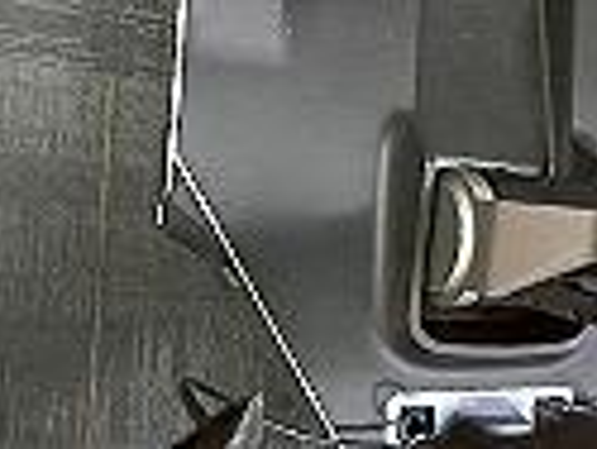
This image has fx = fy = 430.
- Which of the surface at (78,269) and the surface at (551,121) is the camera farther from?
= surface at (78,269)
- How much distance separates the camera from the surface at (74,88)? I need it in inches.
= 37.9
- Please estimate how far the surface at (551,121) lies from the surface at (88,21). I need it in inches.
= 38.8
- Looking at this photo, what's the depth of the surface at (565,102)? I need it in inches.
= 18.5
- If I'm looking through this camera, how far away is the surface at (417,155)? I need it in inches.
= 16.0
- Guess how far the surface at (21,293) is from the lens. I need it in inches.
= 37.0
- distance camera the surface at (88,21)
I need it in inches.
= 39.3
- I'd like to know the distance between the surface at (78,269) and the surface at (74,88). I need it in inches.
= 15.7
